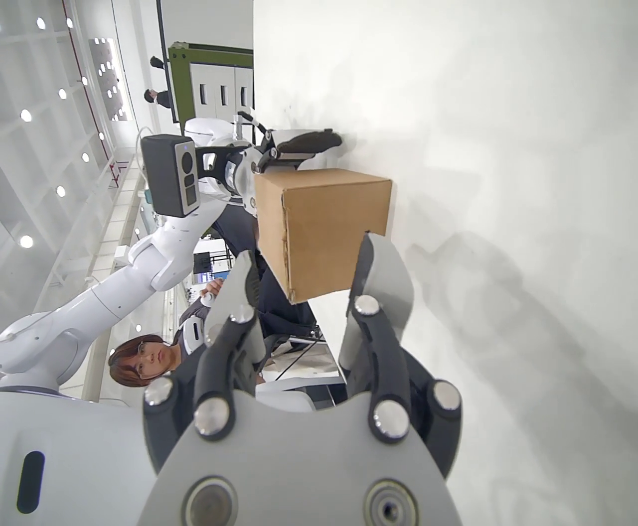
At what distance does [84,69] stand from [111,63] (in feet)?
2.167

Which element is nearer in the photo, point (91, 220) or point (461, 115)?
point (461, 115)

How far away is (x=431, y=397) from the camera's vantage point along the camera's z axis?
0.064 meters

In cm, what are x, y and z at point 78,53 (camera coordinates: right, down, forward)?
(-557.5, -476.4, 494.5)

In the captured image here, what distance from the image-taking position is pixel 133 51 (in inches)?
200.38

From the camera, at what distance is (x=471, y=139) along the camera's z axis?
0.109 meters

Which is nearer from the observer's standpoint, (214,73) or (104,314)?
(104,314)

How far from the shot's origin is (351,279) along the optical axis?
0.602ft

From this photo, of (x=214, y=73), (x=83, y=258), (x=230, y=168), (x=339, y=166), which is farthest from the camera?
(x=83, y=258)

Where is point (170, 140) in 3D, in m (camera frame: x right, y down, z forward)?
(-0.110, -0.087, 0.180)

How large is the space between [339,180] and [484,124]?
0.087 meters

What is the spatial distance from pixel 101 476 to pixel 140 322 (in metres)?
5.848

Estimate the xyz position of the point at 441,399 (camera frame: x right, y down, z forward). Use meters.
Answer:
(0.037, 0.042, 0.063)

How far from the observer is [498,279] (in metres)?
0.108

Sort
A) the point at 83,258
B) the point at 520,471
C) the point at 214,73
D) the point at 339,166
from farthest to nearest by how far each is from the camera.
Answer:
the point at 83,258
the point at 214,73
the point at 339,166
the point at 520,471

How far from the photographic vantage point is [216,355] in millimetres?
71

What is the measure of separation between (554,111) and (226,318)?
146 mm

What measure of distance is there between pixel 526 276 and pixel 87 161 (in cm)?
840.2

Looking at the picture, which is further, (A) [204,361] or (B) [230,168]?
(B) [230,168]

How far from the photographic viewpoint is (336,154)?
22.9cm

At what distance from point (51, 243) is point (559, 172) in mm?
7069

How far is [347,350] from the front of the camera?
8.9 cm

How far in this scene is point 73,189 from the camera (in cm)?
523.0
